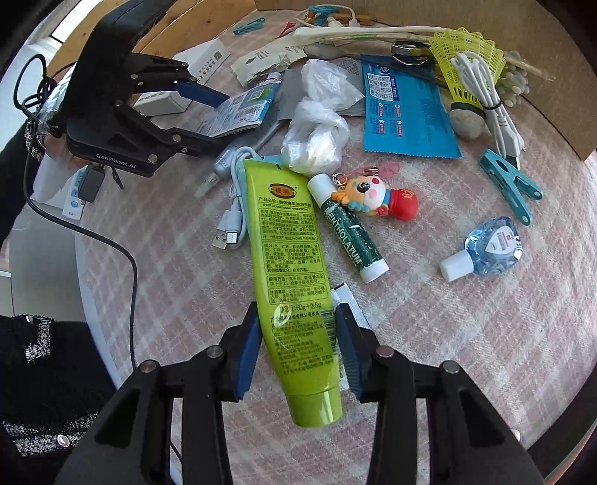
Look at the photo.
In this image, is the lime-green tube at pixel column 295, row 309 narrower than 16 millimeters?
=> Nope
Next, the distance between the lime-green tube at pixel column 295, row 309 and the white plastic bag at pixel column 316, row 138.
=> Roughly 96 millimeters
